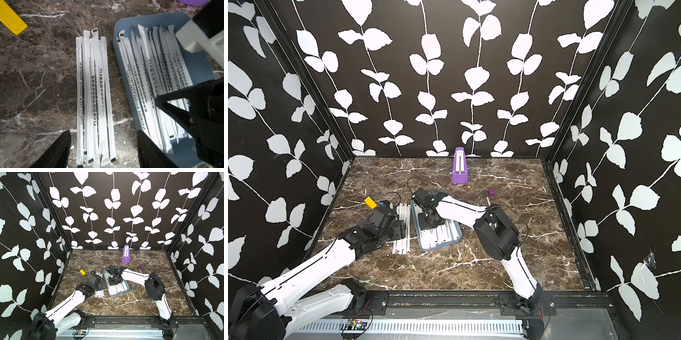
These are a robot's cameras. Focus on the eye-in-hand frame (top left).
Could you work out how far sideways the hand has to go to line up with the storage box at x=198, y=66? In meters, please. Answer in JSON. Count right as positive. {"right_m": 0.213}
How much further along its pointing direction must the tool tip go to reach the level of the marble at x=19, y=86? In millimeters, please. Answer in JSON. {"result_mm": 90}
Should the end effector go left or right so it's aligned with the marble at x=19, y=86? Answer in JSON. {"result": "left"}
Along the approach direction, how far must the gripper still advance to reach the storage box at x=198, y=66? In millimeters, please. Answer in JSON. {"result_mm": 136}
